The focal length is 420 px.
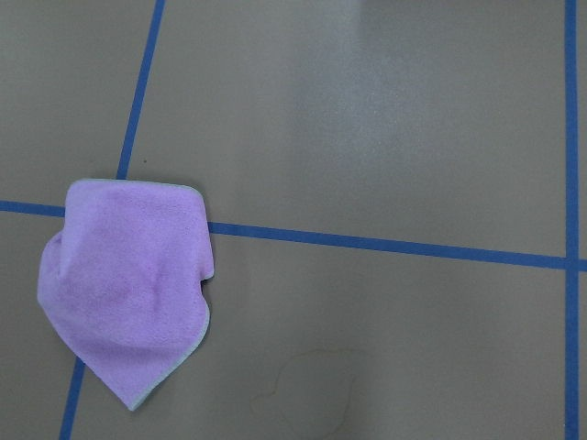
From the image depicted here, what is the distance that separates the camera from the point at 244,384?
0.35m

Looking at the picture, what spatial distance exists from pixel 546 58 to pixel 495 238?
0.571 ft

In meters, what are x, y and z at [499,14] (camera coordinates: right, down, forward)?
(0.191, -0.191, 0.394)

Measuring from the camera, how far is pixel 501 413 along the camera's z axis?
1.072ft

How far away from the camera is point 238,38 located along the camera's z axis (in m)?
0.42

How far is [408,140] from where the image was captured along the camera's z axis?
1.242 feet

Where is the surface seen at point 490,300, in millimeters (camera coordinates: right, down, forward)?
(159, 66, 345)

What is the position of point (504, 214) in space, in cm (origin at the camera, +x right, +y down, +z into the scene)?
(17.7, -0.4, 35.7)

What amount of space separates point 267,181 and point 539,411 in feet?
0.94

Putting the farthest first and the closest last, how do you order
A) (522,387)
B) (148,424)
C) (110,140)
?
(110,140), (148,424), (522,387)

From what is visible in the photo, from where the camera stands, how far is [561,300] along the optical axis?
0.34 metres

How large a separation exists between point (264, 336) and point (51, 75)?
0.34m

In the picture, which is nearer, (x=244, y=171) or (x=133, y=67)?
(x=244, y=171)

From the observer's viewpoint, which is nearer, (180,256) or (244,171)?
(180,256)

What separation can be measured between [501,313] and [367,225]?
0.13 metres

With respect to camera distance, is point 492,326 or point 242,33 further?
point 242,33

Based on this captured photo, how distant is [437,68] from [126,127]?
0.30 metres

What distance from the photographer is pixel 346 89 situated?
1.296 feet

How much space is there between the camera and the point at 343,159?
0.38 meters

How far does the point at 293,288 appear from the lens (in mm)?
363

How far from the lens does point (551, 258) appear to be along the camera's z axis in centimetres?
34.6

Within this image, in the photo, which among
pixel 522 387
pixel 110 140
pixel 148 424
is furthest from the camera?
pixel 110 140

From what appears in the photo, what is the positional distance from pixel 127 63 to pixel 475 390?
1.428 feet
